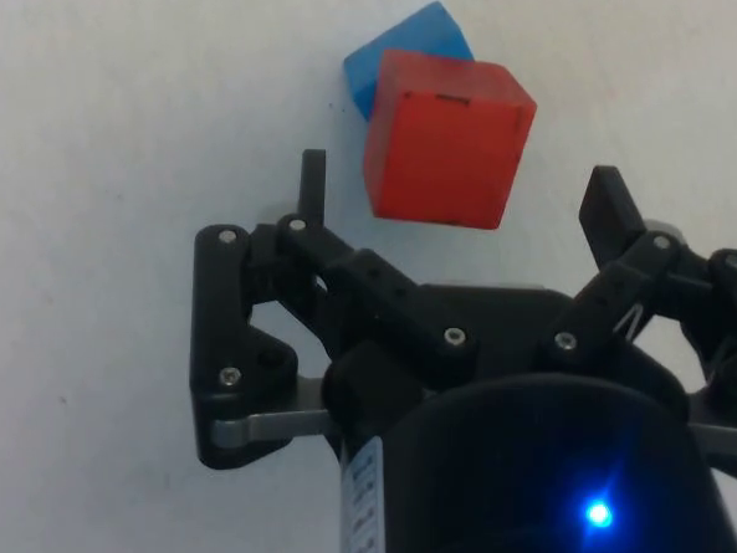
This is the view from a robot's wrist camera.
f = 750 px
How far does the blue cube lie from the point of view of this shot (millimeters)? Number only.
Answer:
313
